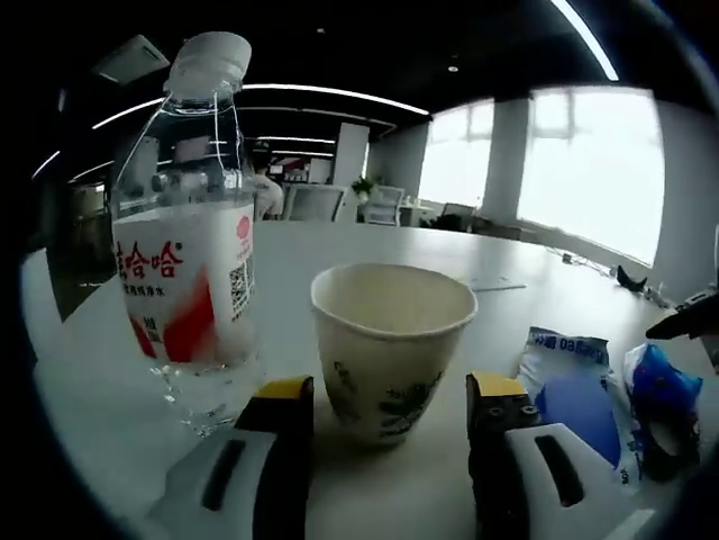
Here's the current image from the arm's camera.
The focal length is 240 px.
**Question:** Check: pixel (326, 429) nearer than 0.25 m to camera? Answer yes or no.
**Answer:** Yes

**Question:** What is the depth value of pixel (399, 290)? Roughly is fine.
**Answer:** 0.13 m

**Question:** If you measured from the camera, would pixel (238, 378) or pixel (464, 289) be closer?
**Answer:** Pixel (238, 378)

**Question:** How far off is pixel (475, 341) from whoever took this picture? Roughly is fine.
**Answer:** 0.21 m

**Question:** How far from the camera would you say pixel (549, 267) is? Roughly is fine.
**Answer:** 0.64 m

